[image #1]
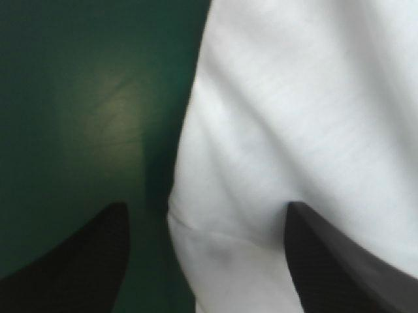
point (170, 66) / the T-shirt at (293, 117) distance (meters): 0.047
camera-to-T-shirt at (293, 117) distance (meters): 0.111
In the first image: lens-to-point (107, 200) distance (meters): 0.135
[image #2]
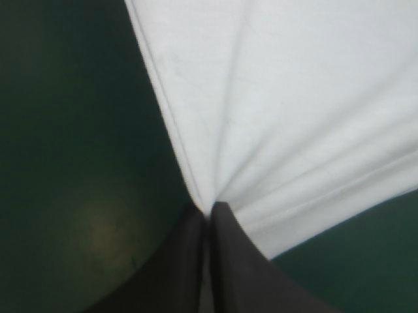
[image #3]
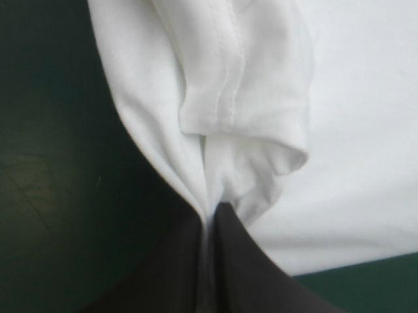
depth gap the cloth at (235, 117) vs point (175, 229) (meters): 0.029
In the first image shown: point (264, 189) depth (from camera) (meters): 0.120
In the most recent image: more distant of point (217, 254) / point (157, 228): point (157, 228)
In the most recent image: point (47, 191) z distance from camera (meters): 0.156
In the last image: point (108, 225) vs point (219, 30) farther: point (108, 225)
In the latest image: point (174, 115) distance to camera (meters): 0.116
